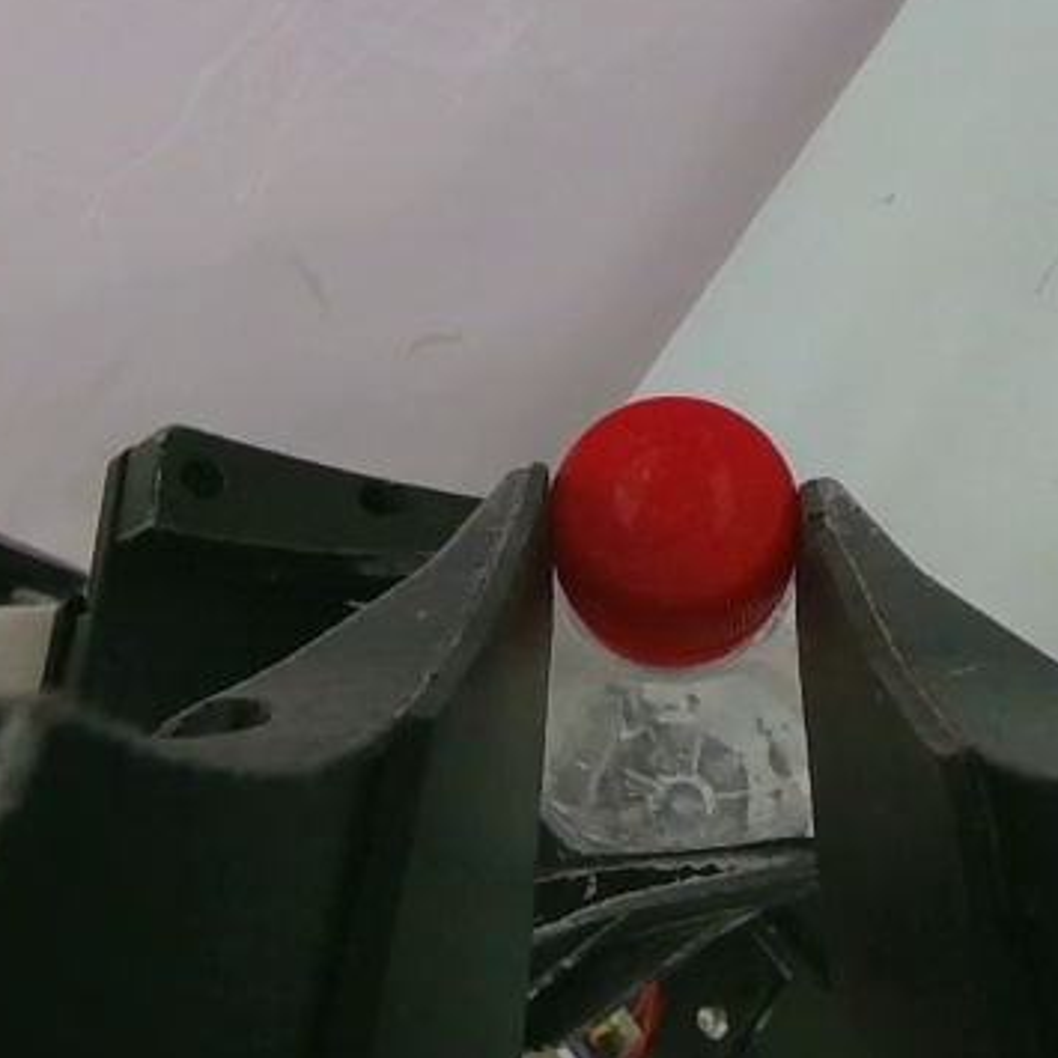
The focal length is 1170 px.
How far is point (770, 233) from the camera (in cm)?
79.5
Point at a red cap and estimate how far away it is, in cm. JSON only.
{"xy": [672, 496], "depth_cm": 14.0}
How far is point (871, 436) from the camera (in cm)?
64.7
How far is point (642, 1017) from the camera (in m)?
0.543
